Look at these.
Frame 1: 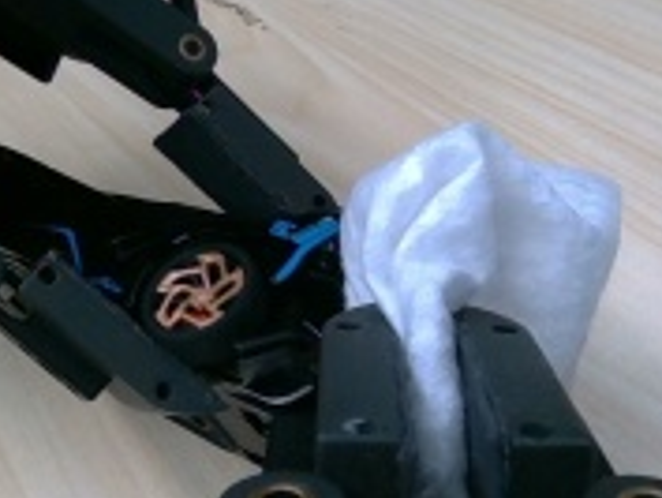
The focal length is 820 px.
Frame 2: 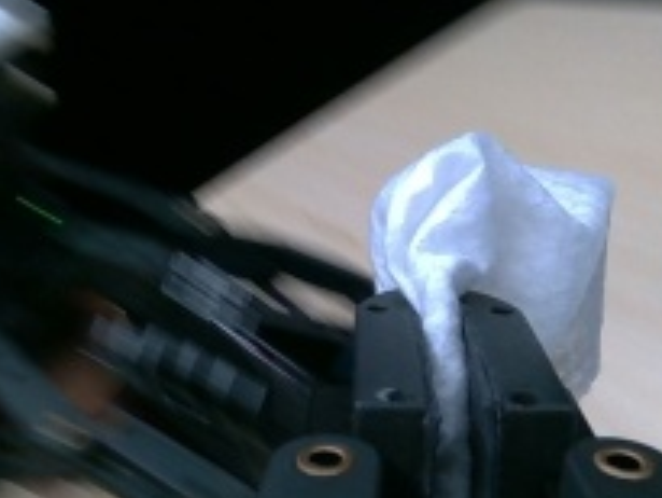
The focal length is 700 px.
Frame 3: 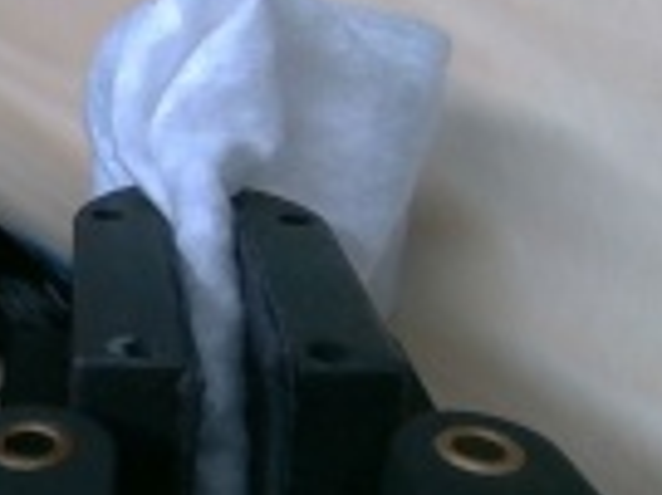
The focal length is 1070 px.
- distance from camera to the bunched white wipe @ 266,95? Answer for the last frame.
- 0.099 m
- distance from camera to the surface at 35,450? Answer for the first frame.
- 0.211 m
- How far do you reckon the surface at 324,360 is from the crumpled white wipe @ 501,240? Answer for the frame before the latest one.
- 0.070 m
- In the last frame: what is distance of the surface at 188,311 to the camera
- 0.090 m
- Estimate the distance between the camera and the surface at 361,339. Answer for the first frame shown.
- 0.091 m
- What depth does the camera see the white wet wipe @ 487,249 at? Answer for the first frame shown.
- 0.100 m
